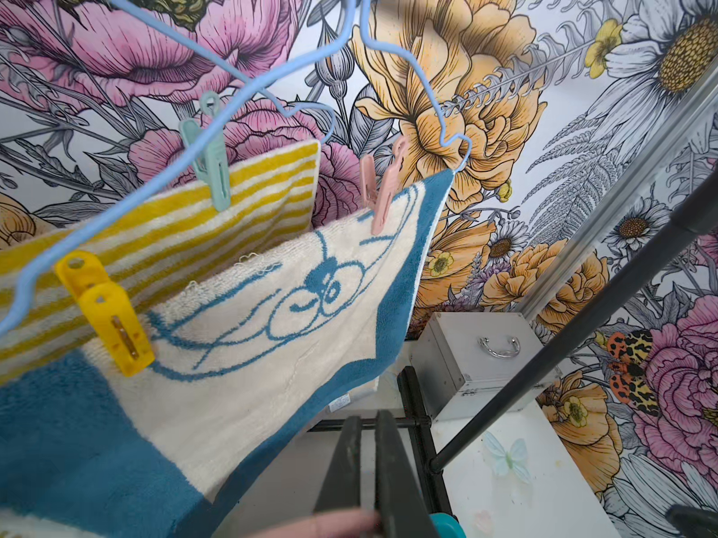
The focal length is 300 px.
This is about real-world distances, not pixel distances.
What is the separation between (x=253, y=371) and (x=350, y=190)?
322 mm

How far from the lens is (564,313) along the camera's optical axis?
29.66 inches

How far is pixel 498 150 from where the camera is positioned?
1.632 feet

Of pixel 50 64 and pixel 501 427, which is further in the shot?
pixel 501 427

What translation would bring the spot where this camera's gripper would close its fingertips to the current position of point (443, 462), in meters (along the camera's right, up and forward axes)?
(0.144, -0.266, 0.431)

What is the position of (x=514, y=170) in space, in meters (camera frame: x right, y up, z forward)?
(0.284, 0.169, 0.533)

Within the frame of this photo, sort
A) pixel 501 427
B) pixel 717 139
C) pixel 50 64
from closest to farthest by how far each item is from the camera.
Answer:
pixel 50 64 < pixel 717 139 < pixel 501 427

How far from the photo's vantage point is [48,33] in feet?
0.972

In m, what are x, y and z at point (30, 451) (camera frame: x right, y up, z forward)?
(-0.141, -0.073, 0.138)

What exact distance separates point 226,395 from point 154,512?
0.101 m

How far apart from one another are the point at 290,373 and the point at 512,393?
0.952 feet

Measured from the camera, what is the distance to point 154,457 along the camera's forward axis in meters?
0.203

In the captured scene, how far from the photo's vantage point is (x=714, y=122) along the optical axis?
1.630 ft

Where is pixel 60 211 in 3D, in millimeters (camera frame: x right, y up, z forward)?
(-384, 70, 405)

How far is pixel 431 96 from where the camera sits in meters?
0.401

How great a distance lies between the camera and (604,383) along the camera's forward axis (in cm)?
66.4

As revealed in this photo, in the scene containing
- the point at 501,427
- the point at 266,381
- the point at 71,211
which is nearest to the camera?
the point at 266,381

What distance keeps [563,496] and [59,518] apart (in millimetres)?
792

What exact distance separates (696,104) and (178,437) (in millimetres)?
868

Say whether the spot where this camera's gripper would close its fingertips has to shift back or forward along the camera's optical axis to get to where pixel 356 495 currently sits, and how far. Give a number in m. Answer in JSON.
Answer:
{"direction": "back", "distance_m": 0.031}

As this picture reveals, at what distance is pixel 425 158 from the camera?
476mm

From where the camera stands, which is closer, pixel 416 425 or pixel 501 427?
pixel 416 425

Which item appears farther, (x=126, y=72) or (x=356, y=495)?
(x=126, y=72)

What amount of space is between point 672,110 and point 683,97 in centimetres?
2.1

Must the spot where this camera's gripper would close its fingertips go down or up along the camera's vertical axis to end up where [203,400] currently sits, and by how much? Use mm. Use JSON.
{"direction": "down", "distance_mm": 34}

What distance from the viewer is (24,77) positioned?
313 millimetres

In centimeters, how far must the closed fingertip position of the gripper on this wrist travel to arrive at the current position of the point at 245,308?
11.5
